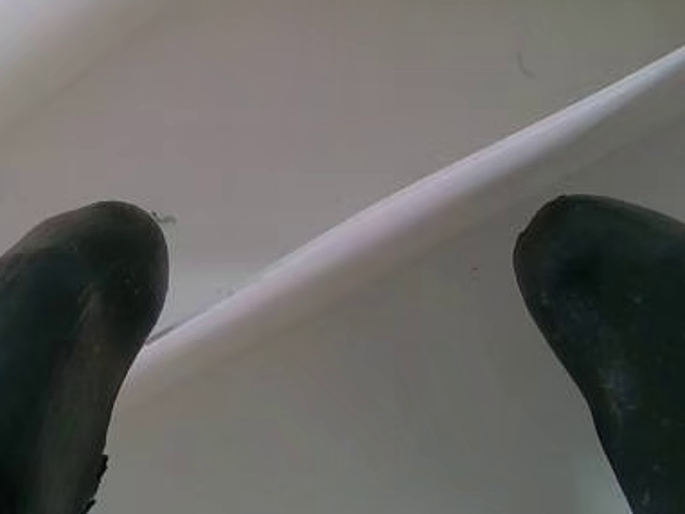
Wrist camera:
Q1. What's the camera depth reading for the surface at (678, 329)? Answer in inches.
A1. 2.8 in

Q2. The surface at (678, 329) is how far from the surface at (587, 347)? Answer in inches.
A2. 0.7 in

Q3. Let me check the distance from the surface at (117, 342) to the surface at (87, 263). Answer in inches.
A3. 0.5 in

